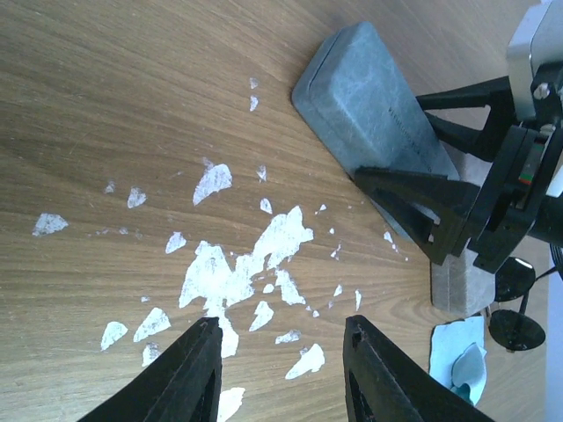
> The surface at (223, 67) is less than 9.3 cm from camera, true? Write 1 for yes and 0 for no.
0
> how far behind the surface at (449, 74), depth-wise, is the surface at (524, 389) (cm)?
16.6 cm
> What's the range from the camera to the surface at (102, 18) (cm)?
14.2 cm
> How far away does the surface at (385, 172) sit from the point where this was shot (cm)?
21.5 cm
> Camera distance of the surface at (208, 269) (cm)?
17.5 cm
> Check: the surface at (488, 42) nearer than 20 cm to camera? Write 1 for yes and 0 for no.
0
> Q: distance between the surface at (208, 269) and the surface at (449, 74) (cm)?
32.4 cm
